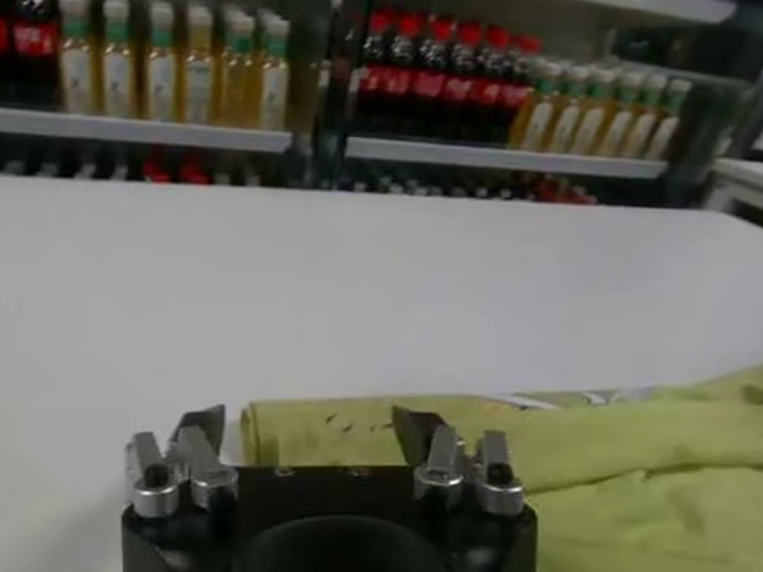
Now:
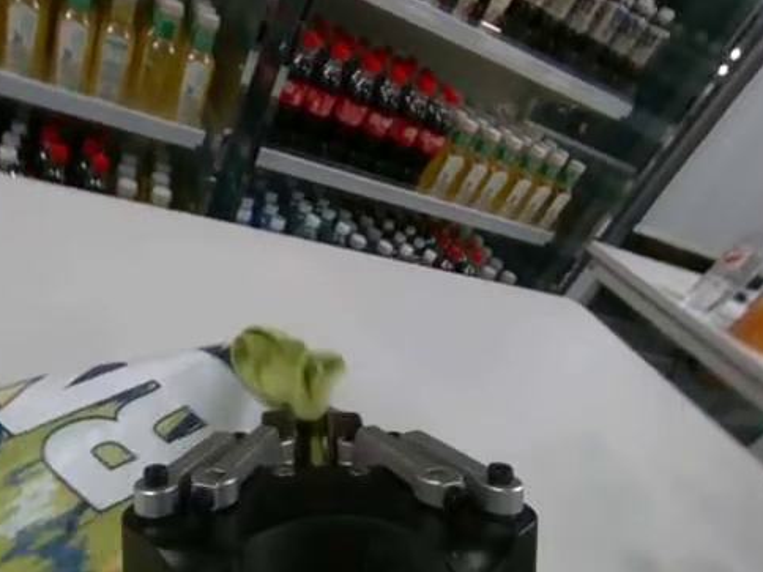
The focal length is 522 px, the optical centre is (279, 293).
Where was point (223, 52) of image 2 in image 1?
[296, 55]
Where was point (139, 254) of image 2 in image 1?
[287, 228]
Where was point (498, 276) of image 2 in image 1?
hidden
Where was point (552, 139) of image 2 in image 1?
[642, 66]
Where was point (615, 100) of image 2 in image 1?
[711, 3]
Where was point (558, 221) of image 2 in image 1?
[668, 148]
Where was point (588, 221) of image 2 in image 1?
[704, 142]
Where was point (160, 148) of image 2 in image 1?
[249, 162]
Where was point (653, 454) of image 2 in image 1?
out of view
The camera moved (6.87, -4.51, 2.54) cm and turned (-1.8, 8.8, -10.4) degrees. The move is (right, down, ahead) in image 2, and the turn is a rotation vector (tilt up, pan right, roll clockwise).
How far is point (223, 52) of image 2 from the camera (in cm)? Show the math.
Same point in image 1: (296, 55)
Lens distortion: small
Without the rotation = (296, 55) rotated by (1.8, -8.8, 10.4) degrees = (261, 35)
Disparity in x = 261 - 223 = 38 px
Pixels from centre = 261 - 279 = -18 px
Depth = (focal length × move right - pixels from centre × move ahead) / disparity = (522 × 6.87 - (-18) × 2.54) / 38 = (3586.14 - (-45.72)) / 38 = 3631.86 / 38 = 95.6 cm
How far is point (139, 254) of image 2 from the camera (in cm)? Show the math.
Same point in image 1: (287, 228)
Lens distortion: small
Without the rotation = (287, 228) rotated by (1.8, -8.8, 10.4) degrees = (220, 206)
Disparity in x = 220 - 139 = 81 px
Pixels from centre = 220 - 279 = -59 px
Depth = (focal length × move right - pixels from centre × move ahead) / disparity = (522 × 6.87 - (-59) × 2.54) / 81 = (3586.14 - (-149.86)) / 81 = 3736 / 81 = 46.1 cm
